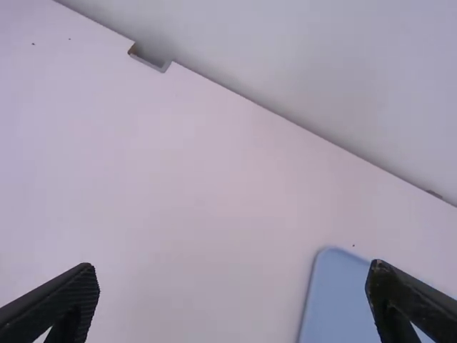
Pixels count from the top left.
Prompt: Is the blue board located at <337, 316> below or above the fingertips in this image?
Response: below

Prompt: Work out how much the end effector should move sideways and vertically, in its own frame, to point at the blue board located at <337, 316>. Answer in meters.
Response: 0.144 meters right, 0.263 meters down

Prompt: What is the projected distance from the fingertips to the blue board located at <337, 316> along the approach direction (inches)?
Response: 7.3 inches

